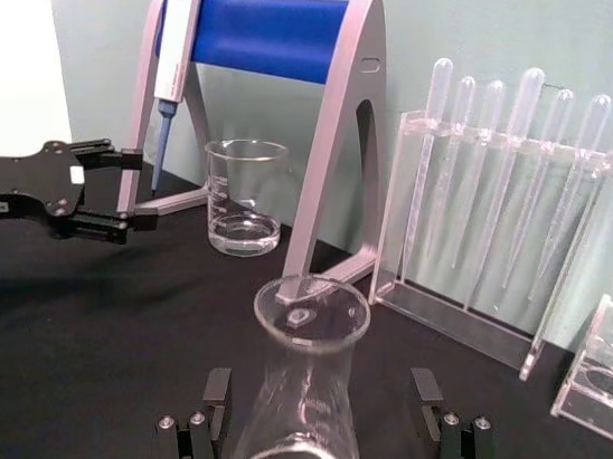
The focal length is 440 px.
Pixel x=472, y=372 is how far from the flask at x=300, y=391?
About 23.9 centimetres.

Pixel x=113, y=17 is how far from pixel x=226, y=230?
About 50.2 centimetres.

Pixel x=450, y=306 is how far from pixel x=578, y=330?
About 10.9 centimetres.

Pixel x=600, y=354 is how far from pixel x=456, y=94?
About 24.0 centimetres.

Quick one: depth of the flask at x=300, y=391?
Roughly 16.7 centimetres from the viewpoint.

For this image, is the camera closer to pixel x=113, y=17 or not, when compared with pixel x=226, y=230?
Nope

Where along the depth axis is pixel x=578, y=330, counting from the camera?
About 38.4 centimetres.

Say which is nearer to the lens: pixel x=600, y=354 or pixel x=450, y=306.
It looks like pixel x=600, y=354 is nearer.

